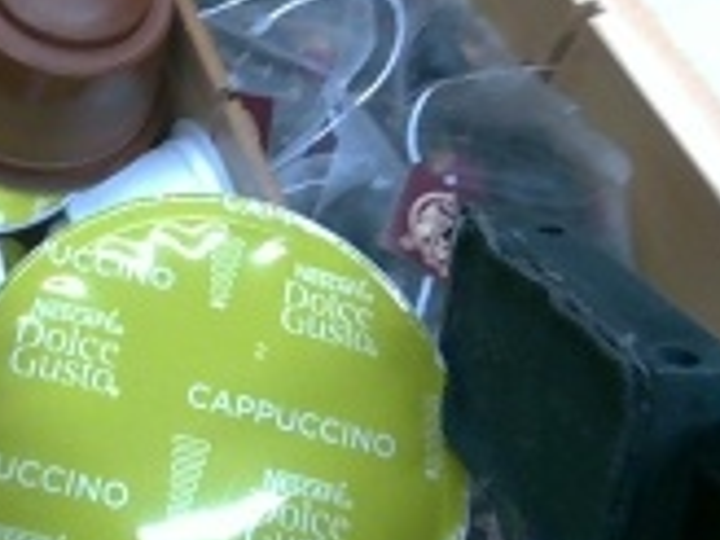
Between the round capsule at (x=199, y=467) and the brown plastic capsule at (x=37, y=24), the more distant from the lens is the brown plastic capsule.
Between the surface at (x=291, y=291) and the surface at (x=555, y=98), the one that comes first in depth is the surface at (x=291, y=291).
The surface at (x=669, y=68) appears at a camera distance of 18 centimetres.
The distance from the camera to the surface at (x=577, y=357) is 8 centimetres.
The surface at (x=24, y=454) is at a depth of 8 centimetres.
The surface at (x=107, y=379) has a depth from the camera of 8 centimetres.
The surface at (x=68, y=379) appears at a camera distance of 8 centimetres.
